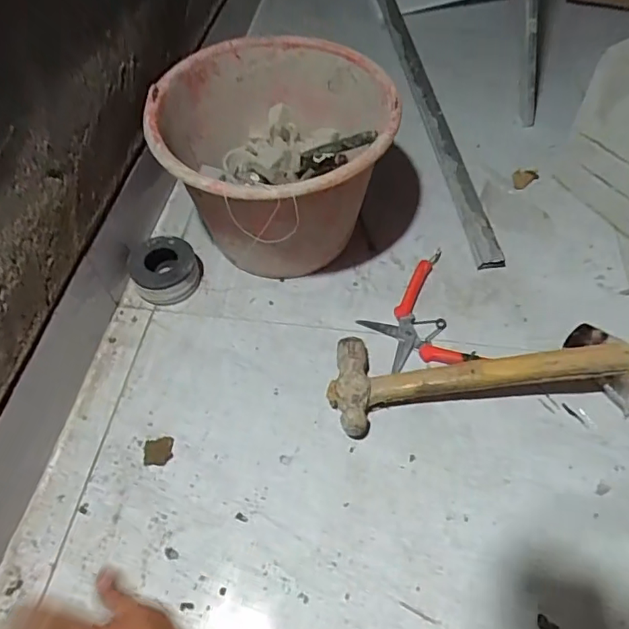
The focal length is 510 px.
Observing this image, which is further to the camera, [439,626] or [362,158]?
[362,158]

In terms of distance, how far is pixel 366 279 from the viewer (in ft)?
2.26

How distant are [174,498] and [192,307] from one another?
0.25 m

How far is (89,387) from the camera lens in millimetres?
609

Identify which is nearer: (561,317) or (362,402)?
(362,402)

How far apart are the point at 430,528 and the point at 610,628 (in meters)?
0.17

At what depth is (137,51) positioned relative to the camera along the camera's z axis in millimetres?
666

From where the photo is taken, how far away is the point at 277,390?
1.956 ft

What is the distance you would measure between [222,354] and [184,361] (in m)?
0.05

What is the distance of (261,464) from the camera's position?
548 millimetres

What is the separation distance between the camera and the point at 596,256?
0.69 metres

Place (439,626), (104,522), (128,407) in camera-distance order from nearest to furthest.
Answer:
1. (439,626)
2. (104,522)
3. (128,407)

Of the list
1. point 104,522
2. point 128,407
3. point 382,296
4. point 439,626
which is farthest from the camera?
point 382,296

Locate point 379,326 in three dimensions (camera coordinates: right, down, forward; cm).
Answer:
(8.1, 1.4, 63.9)

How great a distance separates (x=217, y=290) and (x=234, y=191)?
0.21 meters

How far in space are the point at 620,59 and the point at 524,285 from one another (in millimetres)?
292

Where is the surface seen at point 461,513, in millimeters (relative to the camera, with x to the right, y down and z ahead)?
(146, 197, 510)

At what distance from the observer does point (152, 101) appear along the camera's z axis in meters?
0.60

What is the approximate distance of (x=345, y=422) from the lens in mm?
545

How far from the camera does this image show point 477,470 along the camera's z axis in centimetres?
53.4

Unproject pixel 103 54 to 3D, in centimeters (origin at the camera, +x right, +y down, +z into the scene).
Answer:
(-24.0, -29.5, 58.4)

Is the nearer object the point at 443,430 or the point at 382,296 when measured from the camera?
the point at 443,430

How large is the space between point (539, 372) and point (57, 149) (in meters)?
0.54
